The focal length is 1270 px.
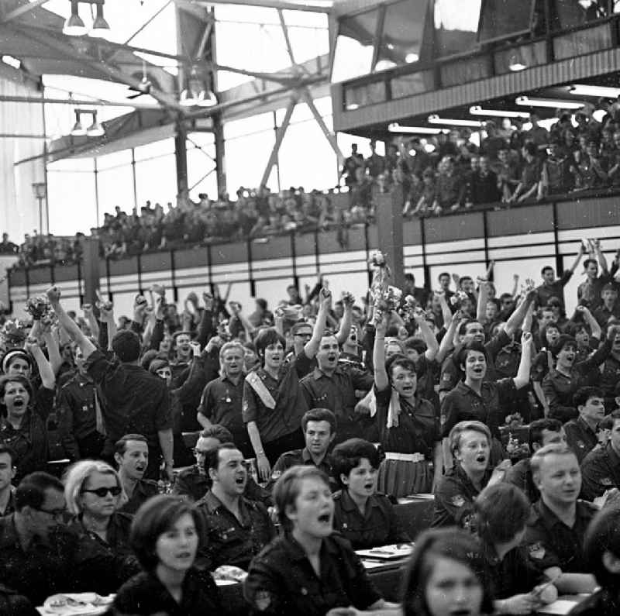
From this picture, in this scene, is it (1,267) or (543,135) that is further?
(1,267)

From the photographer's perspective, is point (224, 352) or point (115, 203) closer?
point (224, 352)

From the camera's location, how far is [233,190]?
1478 inches

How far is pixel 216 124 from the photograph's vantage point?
38031 millimetres

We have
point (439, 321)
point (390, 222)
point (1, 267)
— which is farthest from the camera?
point (1, 267)

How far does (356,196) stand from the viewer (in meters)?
24.5

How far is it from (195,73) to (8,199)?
10.2m

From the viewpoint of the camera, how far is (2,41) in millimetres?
35000

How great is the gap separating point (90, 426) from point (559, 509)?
473 centimetres

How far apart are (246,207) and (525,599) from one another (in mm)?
22568

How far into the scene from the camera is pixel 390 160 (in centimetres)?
2388

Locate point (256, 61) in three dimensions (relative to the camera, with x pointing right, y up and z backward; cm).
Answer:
(-150, 697, -3578)

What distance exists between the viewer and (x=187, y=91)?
25.5 meters

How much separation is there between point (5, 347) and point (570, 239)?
12125 mm

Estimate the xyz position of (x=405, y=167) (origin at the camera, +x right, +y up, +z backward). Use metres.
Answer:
(1.74, 2.55, -23.00)

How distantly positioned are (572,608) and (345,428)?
193 inches

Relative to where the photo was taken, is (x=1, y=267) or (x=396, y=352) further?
(x=1, y=267)

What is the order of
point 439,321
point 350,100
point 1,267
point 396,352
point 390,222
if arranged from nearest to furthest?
point 396,352 < point 439,321 < point 390,222 < point 350,100 < point 1,267

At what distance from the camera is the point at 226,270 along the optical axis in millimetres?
28469

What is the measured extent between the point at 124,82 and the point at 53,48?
2261 mm

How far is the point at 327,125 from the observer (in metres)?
33.2

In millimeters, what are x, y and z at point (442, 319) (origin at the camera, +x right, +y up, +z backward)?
(1751, -153, -16672)

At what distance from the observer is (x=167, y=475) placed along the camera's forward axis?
9.48m
